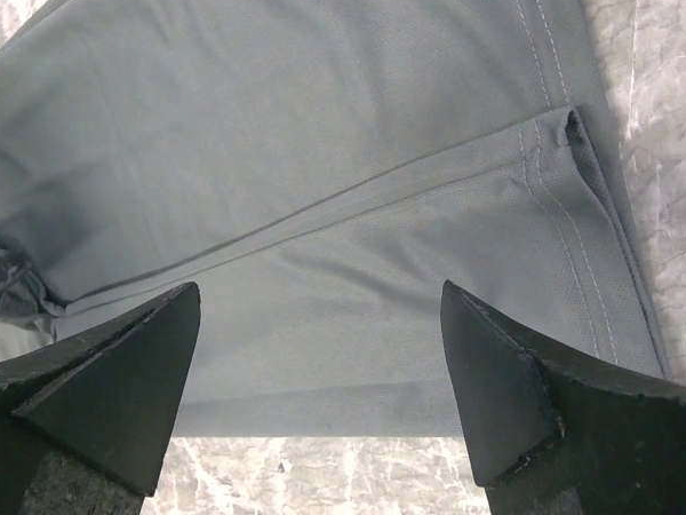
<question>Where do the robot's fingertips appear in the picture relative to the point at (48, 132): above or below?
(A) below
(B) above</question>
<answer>(A)</answer>
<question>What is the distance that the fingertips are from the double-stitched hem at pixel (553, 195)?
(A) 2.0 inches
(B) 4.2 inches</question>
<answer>(B)</answer>
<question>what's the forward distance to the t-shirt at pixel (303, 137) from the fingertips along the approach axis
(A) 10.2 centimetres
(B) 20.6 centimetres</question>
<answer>(A)</answer>
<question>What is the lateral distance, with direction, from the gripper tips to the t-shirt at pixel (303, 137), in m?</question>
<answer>Left 0.011 metres.</answer>
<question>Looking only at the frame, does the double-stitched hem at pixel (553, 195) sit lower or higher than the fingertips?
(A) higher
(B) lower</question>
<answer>(A)</answer>
